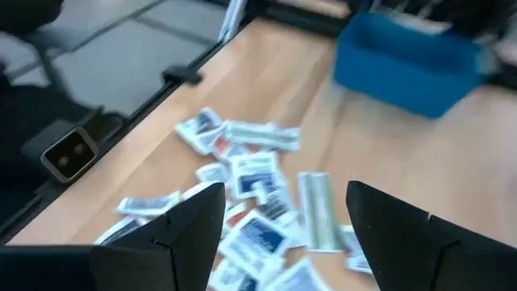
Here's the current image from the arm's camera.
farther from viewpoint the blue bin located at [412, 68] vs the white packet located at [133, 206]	The blue bin
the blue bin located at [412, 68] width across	18.0 cm
